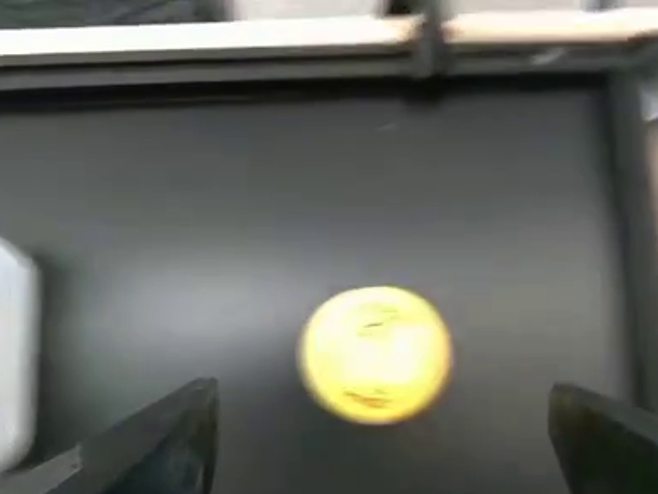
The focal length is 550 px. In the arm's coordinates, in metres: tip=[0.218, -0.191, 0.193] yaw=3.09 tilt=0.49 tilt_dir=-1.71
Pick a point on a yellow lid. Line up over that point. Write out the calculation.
Yellow lid: pixel (375, 350)
Where the gripper would land: (353, 392)
Offset right in the image ≈ 0.008 m
Offset up in the image ≈ 0.015 m
Image right, in the arm's axes = (cos(yaw), sin(yaw)) = (cos(3.09), sin(3.09)) = (-0.999, 0.052)
Image up, in the arm's axes = (-sin(yaw), cos(yaw)) = (-0.052, -0.999)
Move = offset right × image right + offset up × image up = 0.008 × (-0.999, 0.052) + 0.015 × (-0.052, -0.999) = (-0.009, -0.015) m
Target = tip + move = (0.218, -0.191) + (-0.009, -0.015) = (0.209, -0.206) m
Length of the move = √((-0.009)² + (-0.015)²) = 0.017 m
Lined up to begin with (within 0.02 m)? 0.017 < 0.02, so yes
